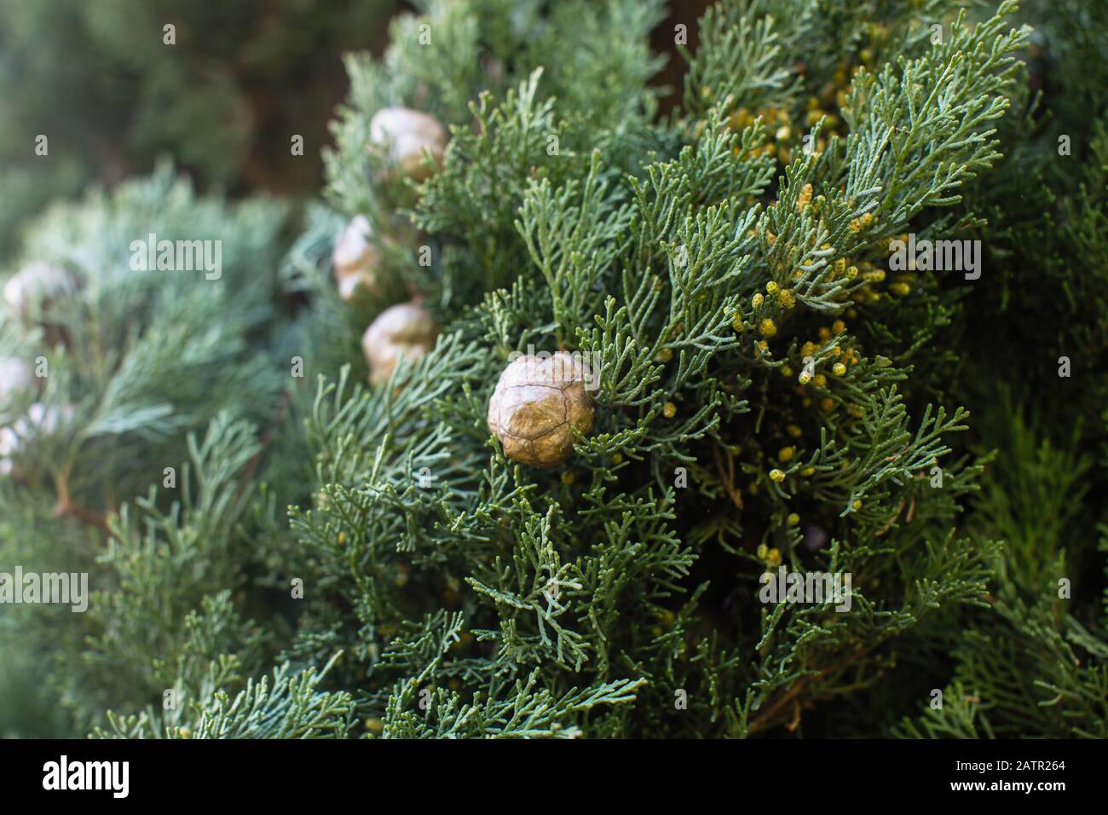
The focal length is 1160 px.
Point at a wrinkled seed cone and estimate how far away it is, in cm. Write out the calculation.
Pixel: (541, 408)
Opposite edges: (520, 463), (564, 351)
Size in the image = √((564 - 520)² + (463 - 351)²) = 120 px
Actual size ≈ 3.0 cm
Depth = focal length × actual size / size in the image = 1160 × 3.0 / 120 = 29.0 cm
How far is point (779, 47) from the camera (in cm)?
32.9
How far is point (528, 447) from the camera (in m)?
0.292
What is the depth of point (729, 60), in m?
0.338
